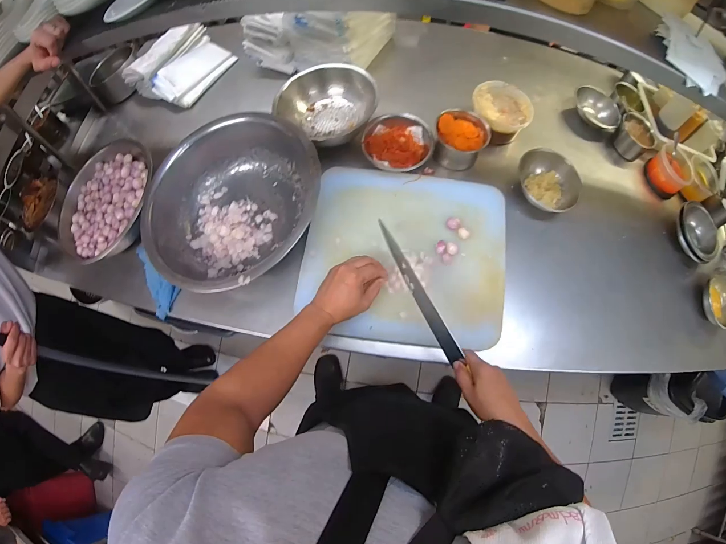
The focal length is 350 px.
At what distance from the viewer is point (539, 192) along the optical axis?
2.292ft

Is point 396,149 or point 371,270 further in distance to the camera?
point 396,149

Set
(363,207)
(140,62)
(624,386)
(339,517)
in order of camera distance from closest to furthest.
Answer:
(339,517) < (363,207) < (140,62) < (624,386)

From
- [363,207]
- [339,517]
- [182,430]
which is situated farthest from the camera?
[363,207]

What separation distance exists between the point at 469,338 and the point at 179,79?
101.3cm

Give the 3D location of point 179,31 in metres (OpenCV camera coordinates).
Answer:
(-0.620, -0.781, 0.838)

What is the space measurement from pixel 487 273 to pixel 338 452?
0.482 meters

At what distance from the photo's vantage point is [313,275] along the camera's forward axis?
2.154 ft

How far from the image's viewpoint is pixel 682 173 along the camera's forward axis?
0.673 meters

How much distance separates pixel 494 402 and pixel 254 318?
1.611ft

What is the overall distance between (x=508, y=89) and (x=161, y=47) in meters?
1.030

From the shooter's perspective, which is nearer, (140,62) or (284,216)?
(284,216)

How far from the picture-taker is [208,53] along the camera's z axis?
0.860 metres

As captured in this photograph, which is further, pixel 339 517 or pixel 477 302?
pixel 477 302

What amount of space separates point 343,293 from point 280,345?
0.128 meters

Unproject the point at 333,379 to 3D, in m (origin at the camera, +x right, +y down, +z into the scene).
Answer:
(-0.124, 0.434, 1.381)

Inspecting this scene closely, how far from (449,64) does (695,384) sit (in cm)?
151.1

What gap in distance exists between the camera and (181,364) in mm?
1438

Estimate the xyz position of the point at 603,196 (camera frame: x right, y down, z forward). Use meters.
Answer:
(0.580, -0.183, 0.695)

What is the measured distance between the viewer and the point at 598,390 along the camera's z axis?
1.360 metres

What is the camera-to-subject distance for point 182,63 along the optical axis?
0.828 m

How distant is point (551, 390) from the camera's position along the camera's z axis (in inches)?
53.89

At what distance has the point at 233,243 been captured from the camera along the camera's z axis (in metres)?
0.694
